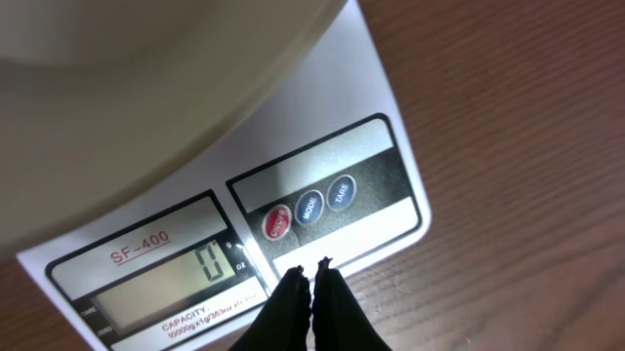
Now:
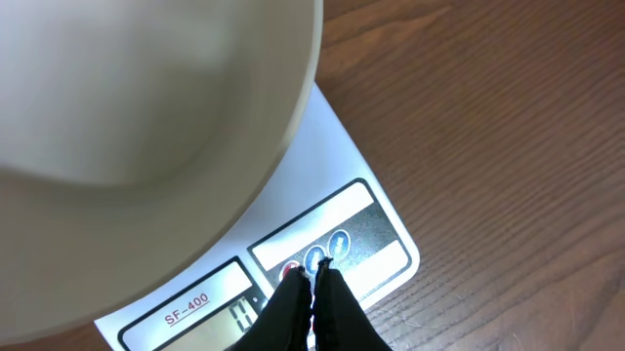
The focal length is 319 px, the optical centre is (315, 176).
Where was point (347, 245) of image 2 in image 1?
[351, 194]
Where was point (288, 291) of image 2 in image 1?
on the gripper
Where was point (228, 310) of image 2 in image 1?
[193, 254]
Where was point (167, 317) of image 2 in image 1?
[113, 254]
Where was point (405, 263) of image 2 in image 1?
[414, 225]
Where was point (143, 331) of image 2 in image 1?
[80, 268]
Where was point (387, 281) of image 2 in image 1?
[389, 242]
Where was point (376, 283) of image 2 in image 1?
[375, 243]
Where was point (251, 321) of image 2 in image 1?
[221, 269]
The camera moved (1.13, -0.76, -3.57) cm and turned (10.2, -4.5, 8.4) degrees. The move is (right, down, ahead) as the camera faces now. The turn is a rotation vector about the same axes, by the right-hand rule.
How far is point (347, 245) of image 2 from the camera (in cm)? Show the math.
Match in image 1: (351, 194)
Lens distortion: small
Corrected for the turn = (351, 194) rotated by (-10.2, 4.5, -8.4) degrees = (384, 245)
Disparity in x = 384 - 347 = 37 px
Pixels from centre = 384 - 315 = 69 px
Depth = (focal length · move right - pixels from centre · move ahead) / disparity = (319 · 1.13 - 69 · (-3.57)) / 37 = (360.47 - (-246.33)) / 37 = 606.8 / 37 = 16.4 cm
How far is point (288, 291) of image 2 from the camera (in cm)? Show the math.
Match in image 1: it moves with the camera, so can't triangulate
Depth by eye ≈ 7.7 cm
